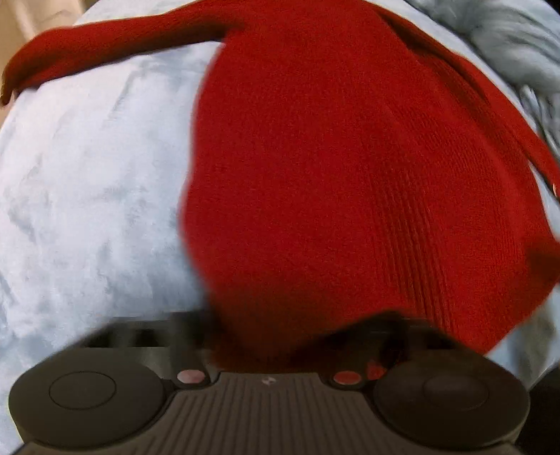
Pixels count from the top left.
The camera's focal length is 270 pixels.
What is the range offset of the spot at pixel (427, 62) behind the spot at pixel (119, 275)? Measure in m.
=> 0.147 m
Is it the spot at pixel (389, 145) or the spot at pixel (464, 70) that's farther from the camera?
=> the spot at pixel (464, 70)
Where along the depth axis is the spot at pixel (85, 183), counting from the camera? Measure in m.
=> 0.177 m
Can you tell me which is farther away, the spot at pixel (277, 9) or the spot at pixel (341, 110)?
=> the spot at pixel (277, 9)
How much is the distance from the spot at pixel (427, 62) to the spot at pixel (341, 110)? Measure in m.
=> 0.251 m
